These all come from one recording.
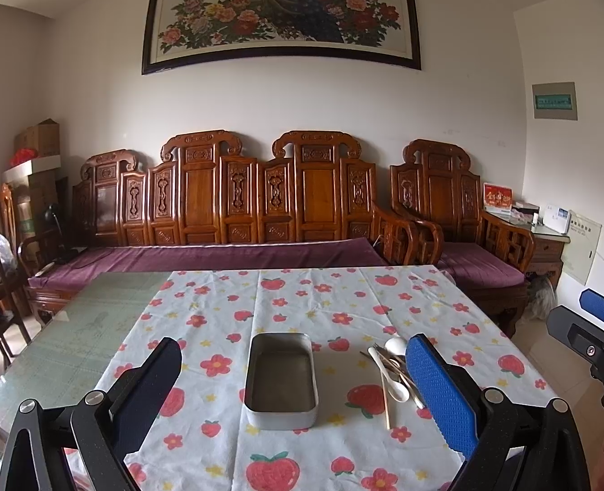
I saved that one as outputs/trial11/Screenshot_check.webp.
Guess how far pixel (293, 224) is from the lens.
About 1.61 m
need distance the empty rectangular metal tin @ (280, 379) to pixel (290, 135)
About 1.38 m
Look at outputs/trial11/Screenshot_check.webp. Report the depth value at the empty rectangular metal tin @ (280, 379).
About 0.50 m
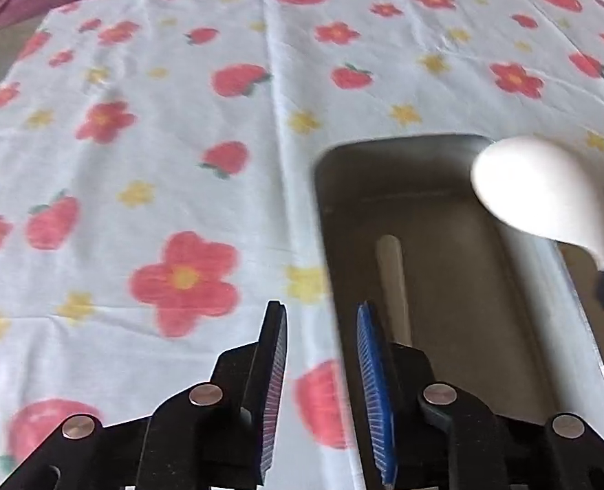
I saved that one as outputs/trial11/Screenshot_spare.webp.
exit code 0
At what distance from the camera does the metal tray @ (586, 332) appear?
About 0.17 m
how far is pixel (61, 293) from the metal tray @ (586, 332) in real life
About 0.31 m
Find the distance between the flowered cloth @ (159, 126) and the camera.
About 0.33 m
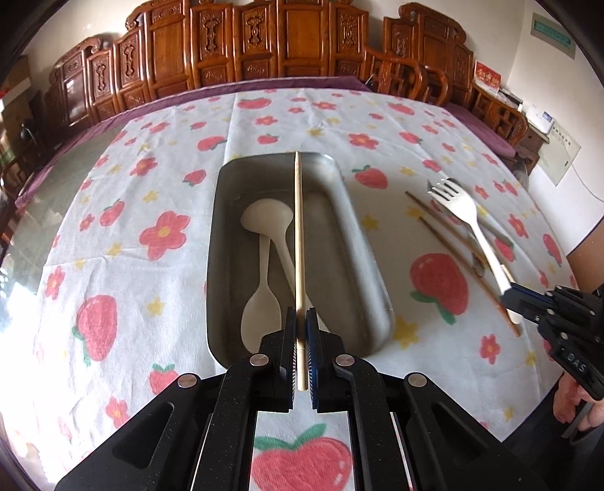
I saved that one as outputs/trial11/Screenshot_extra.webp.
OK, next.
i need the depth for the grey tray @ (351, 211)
About 0.20 m
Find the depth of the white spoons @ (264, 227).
About 0.22 m
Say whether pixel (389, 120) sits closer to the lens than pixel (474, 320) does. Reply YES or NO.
NO
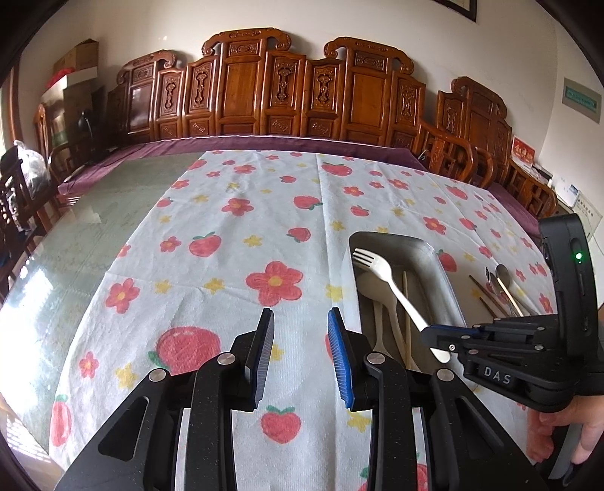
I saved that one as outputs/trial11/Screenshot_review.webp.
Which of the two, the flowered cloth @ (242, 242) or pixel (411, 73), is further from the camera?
Pixel (411, 73)
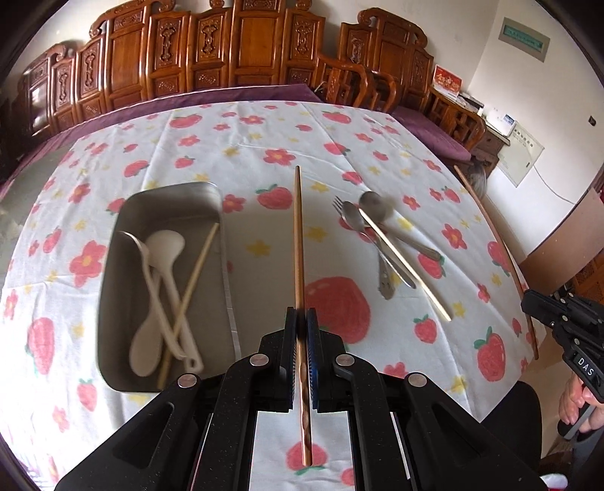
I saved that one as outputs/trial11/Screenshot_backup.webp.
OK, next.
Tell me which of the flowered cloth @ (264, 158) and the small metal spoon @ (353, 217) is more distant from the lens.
The flowered cloth
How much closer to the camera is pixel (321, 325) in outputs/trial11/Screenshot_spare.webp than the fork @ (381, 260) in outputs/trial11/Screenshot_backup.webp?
0.05 m
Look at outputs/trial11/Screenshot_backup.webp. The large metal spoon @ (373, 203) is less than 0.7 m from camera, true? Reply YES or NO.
YES
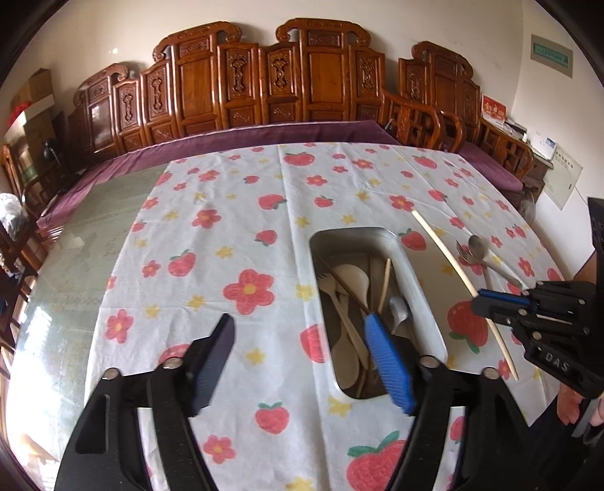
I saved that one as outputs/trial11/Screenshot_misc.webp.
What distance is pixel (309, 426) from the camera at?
About 0.19 m
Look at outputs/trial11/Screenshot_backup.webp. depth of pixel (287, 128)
About 0.44 m
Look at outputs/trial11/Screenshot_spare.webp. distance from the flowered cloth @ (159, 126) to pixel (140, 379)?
About 0.21 m
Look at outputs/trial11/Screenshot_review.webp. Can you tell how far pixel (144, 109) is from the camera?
About 1.02 m
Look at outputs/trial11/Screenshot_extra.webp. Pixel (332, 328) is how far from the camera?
About 0.19 m
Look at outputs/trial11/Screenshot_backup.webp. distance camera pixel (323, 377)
About 0.07 m
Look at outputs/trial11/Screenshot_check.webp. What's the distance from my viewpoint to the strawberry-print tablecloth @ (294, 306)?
About 0.77 m
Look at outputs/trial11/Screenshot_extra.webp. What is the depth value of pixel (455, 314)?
About 0.20 m
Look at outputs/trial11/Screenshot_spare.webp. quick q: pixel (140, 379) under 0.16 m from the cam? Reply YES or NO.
NO
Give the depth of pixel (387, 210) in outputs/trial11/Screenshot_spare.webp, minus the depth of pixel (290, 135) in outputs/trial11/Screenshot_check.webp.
-1.27 m
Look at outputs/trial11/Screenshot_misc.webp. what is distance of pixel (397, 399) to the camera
About 0.07 m
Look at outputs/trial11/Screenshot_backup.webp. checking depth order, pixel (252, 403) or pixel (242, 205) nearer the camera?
Pixel (252, 403)
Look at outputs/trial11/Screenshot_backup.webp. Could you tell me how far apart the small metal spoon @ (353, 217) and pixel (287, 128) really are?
About 0.28 m
